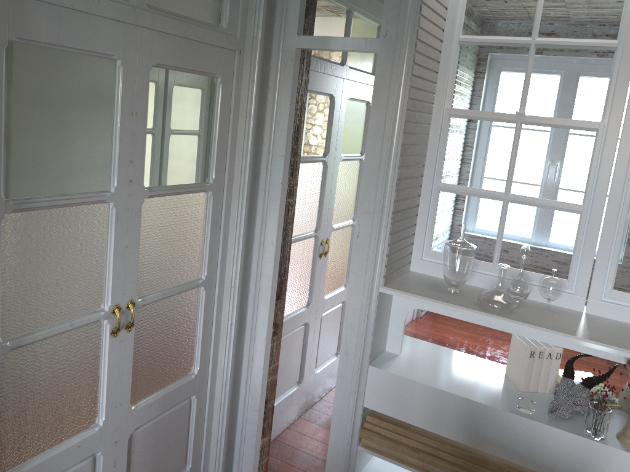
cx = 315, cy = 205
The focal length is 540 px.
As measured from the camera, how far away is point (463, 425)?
212cm

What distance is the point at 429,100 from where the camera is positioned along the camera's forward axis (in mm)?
2318

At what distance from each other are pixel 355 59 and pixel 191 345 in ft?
6.21

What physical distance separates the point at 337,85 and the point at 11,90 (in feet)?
6.22

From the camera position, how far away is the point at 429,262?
2458 millimetres

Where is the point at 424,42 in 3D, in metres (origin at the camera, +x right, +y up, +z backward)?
(0.44, 0.65, -2.16)

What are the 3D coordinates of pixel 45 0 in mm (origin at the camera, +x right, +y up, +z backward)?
(-725, 551, -1465)

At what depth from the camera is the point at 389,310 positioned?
2.40 metres

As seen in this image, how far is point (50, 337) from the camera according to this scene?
170 centimetres

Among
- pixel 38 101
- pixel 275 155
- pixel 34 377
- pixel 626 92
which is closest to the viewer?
pixel 38 101

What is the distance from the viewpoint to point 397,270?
7.72ft

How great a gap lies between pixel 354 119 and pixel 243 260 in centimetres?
134

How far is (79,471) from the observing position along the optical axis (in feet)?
6.23

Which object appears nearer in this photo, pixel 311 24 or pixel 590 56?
pixel 590 56

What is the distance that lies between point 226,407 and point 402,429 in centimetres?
81

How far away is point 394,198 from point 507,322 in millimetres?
627

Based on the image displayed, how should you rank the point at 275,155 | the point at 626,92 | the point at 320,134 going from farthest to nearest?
the point at 320,134 > the point at 275,155 > the point at 626,92

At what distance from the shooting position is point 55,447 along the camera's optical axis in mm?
1794

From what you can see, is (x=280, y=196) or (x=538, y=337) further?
(x=280, y=196)

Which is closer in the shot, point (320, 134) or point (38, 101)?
point (38, 101)

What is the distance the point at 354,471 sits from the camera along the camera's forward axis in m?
2.37

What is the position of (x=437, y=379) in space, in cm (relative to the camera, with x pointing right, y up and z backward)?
(50, -71, -223)

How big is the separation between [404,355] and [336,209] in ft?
3.89
